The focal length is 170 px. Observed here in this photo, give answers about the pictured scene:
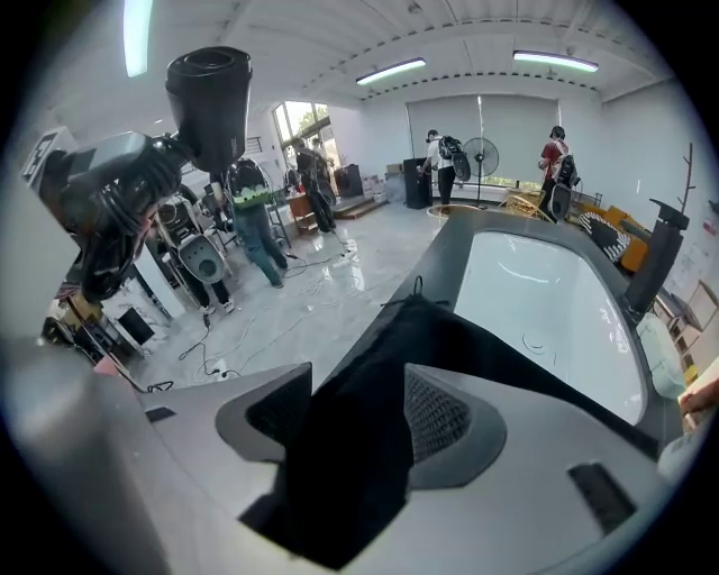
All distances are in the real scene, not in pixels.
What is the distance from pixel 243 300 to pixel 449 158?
141.16 inches

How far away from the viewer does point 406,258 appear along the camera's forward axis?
6.051 feet

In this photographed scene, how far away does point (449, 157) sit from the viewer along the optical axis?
212.9cm

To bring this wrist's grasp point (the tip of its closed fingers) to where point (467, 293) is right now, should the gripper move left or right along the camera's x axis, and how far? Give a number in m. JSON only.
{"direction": "right", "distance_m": 0.178}

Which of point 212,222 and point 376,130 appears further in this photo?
point 376,130

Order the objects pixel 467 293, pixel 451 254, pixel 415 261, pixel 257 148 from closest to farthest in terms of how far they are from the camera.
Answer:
pixel 467 293, pixel 451 254, pixel 415 261, pixel 257 148

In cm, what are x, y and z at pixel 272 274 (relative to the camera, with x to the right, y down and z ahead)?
(-97.3, -10.2, 178.9)

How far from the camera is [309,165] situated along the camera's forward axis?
2292mm

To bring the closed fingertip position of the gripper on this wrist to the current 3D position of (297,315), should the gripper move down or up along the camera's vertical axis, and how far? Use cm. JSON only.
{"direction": "down", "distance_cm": 22.2}

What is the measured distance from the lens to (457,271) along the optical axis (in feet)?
0.869

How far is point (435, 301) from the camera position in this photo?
21.9 cm

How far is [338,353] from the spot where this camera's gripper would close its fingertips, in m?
1.042

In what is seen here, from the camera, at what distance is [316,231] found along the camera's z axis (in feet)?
10.470

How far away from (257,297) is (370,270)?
1.305 metres

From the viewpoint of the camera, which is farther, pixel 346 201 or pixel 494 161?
pixel 346 201

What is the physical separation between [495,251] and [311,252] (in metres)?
2.387

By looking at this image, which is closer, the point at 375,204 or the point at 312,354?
the point at 312,354

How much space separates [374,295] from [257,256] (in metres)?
1.304

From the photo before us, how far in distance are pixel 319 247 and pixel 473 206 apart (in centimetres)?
331.2

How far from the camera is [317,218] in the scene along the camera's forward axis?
2.947m

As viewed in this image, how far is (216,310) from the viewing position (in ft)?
5.682

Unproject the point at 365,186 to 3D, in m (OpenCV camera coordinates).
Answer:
(0.197, -2.756, 4.442)

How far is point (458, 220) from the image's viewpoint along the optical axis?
17.47 inches

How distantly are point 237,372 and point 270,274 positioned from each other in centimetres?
107.3

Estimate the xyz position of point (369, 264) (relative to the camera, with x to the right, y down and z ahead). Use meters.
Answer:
(0.114, -0.213, 1.865)

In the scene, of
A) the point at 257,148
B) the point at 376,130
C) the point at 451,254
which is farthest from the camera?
the point at 257,148

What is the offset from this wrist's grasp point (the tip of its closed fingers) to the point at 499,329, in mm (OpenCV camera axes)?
(195, 9, 78)
